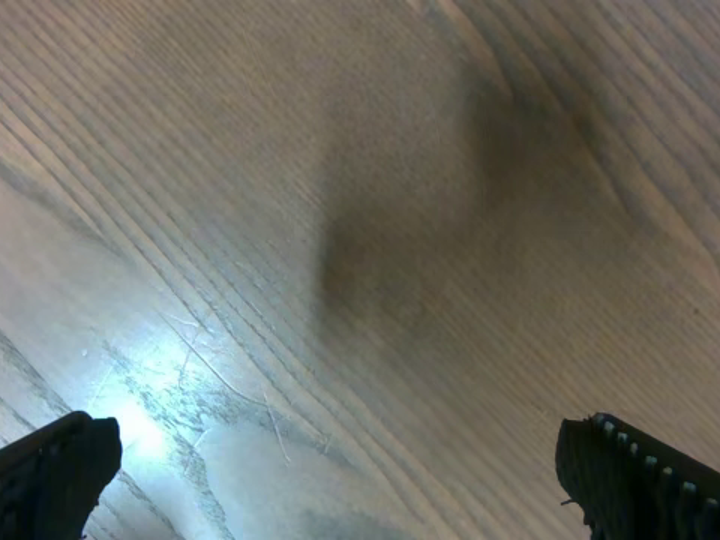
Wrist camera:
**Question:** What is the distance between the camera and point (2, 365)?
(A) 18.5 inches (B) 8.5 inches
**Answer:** B

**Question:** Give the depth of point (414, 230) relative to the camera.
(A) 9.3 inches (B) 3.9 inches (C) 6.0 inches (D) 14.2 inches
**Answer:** A

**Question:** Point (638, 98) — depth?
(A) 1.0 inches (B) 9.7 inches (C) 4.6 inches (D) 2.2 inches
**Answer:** B

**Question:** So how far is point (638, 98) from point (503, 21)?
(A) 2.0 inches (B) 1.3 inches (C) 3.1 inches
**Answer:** C

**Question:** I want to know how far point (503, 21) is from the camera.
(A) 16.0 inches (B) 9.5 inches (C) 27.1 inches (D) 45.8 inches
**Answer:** B

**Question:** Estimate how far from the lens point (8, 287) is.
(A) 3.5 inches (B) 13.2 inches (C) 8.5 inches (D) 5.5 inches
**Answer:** C

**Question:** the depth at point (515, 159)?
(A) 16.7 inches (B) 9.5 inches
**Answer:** B

